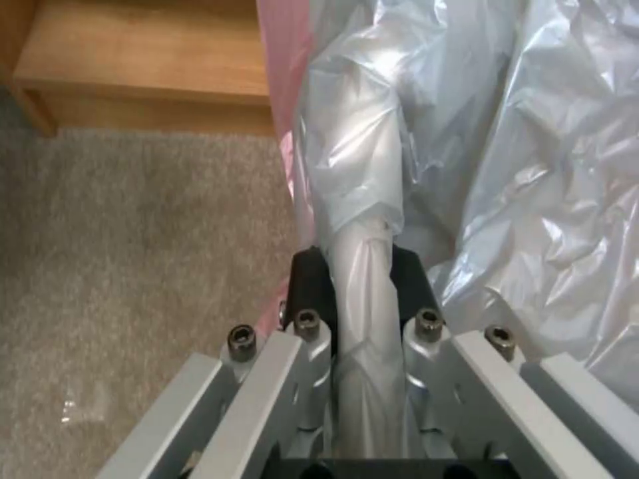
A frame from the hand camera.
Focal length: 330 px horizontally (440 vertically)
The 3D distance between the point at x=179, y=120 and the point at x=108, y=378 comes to 0.225 metres.
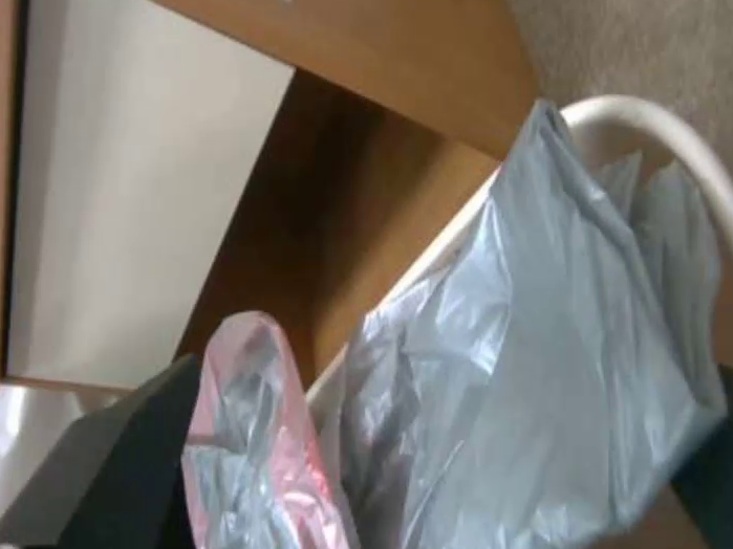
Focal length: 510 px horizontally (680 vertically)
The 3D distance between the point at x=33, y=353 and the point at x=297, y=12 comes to 0.346 metres.
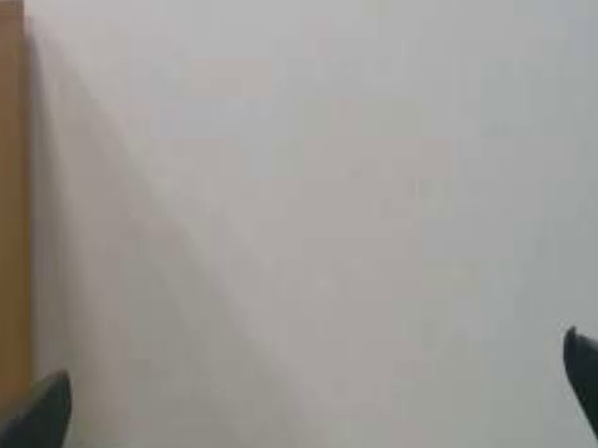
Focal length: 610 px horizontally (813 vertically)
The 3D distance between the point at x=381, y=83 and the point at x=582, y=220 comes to 0.253 metres.
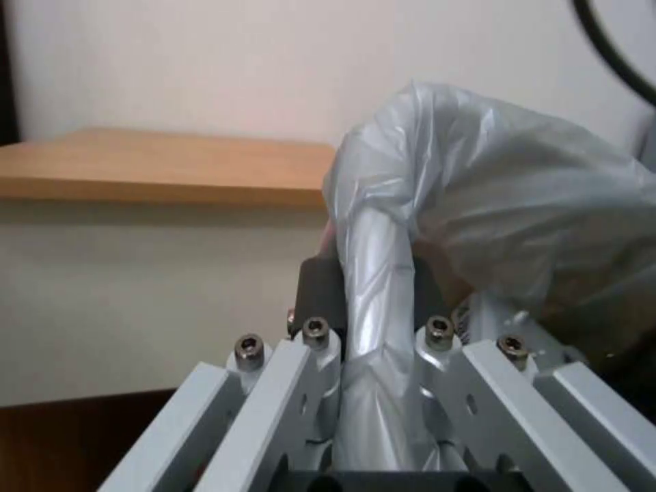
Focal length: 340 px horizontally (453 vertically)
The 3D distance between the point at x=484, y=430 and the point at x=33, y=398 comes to 0.373 metres.
